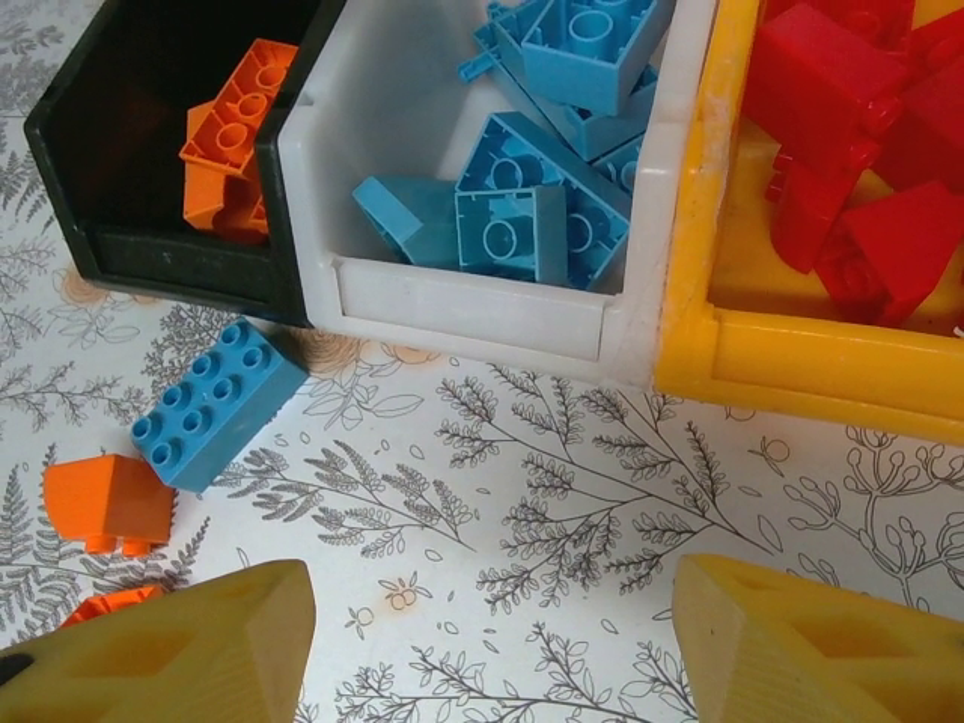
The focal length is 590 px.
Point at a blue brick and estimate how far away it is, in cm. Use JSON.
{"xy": [238, 383], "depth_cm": 22.3}
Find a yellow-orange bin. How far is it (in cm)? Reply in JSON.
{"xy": [755, 338], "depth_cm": 15.7}
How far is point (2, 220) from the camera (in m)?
0.334
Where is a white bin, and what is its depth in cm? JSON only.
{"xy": [386, 106], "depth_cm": 21.3}
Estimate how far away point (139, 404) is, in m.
0.257
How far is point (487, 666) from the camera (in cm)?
18.2
